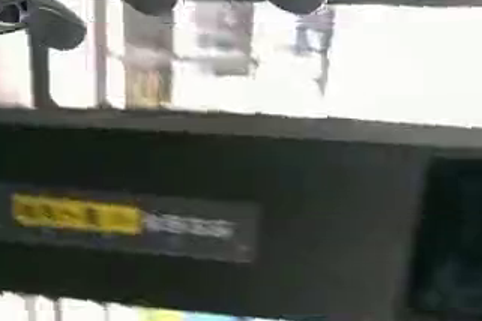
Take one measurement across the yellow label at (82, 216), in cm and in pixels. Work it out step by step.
Real span ≈ 10.0 cm
Edges: (12, 209), (141, 222)
Apparent span = √((141 − 12)² + (222 − 209)²) = 130 px
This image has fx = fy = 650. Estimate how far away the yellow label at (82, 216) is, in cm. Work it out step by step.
Depth = focal length × real span / apparent span = 650 × 10.0 / 130 = 50.0 cm
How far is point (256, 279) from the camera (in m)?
0.478
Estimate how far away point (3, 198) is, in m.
0.491
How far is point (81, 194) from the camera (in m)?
0.478
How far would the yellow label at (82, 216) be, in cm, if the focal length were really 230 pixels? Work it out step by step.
Depth = focal length × real span / apparent span = 230 × 10.0 / 130 = 17.7 cm
